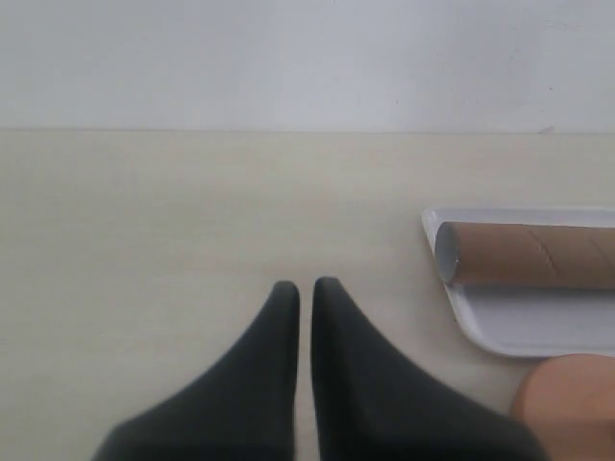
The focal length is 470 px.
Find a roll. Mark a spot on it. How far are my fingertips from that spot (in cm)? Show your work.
Where the fingertips would meet: at (312, 334), depth ≈ 12.0 cm
Roll: at (477, 254), depth ≈ 37.6 cm
Forward = object depth - fingertip depth = 37.6 - 12.0 = 25.6 cm
Right of the fingertips ≈ 13.4 cm
Down from the fingertips ≈ 0.4 cm
Distance = sqrt(forward^2 + right^2 + down^2) = sqrt(25.6^2 + 13.4^2 + 0.4^2) = 28.9 cm
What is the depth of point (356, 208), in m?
0.512
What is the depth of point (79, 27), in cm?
60.0
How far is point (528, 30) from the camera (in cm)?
61.0
